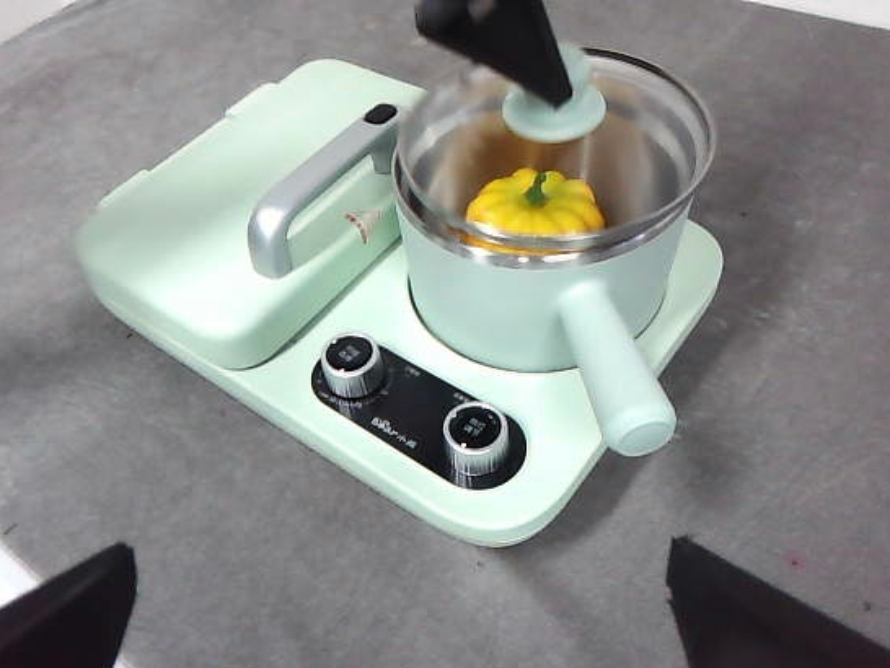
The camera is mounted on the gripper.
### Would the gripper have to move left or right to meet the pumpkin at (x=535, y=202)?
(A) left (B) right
B

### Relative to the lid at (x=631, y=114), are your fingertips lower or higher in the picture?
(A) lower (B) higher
A

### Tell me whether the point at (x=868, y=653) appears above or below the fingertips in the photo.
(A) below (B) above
A

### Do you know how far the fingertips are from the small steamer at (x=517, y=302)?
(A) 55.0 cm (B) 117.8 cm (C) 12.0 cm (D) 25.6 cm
D

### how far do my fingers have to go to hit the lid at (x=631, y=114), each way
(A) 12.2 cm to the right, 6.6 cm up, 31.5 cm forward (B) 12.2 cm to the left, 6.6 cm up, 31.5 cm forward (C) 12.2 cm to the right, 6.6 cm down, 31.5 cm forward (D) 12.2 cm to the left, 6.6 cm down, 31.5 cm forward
A

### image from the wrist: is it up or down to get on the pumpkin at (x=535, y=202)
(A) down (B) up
B

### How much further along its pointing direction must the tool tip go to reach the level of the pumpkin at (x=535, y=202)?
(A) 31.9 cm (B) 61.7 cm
A

